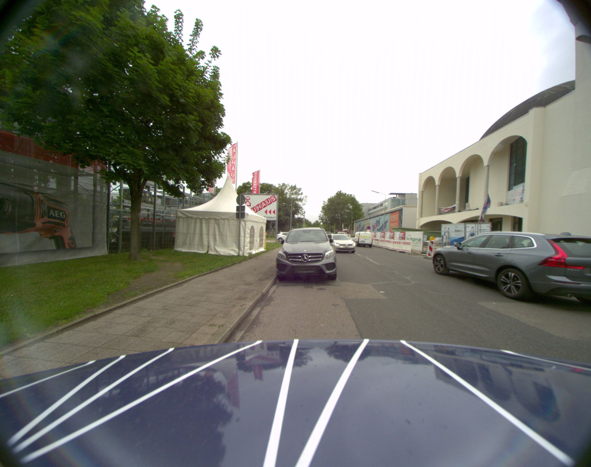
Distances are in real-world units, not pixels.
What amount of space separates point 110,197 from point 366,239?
70.5 ft

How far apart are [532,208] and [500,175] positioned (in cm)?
689

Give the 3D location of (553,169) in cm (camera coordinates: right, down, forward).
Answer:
(1898, -489, 1532)

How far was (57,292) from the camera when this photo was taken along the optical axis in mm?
4497

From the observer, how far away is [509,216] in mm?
19948

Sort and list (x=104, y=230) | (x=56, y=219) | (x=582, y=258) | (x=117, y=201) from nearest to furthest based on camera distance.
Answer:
(x=582, y=258)
(x=56, y=219)
(x=104, y=230)
(x=117, y=201)

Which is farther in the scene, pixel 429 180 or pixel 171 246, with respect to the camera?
pixel 429 180

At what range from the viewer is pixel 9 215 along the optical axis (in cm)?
593

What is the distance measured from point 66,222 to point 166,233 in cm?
537

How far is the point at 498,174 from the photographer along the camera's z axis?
21.5m

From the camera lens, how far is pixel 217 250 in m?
11.1

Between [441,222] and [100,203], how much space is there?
1565 inches

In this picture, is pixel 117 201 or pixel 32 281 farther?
pixel 117 201

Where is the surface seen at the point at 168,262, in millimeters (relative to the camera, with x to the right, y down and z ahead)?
(-5524, 1158, 8916)

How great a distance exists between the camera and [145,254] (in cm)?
1038

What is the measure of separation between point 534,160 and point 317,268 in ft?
71.4

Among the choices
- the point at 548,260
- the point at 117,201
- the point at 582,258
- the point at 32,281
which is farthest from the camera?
the point at 117,201

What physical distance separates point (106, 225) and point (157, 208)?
136 inches

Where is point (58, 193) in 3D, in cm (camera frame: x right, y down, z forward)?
(-805, -141, 701)

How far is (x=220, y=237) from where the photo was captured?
1119cm

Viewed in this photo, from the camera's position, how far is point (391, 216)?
46663mm

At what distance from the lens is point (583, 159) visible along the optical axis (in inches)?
525

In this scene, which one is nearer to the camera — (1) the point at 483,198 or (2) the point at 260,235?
(2) the point at 260,235
